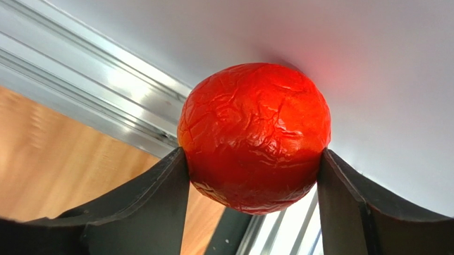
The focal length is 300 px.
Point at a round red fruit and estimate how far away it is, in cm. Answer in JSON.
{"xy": [254, 137], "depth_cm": 12.3}
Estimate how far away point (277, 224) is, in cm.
27.8
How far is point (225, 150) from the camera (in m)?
0.125
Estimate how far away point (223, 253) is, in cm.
26.4
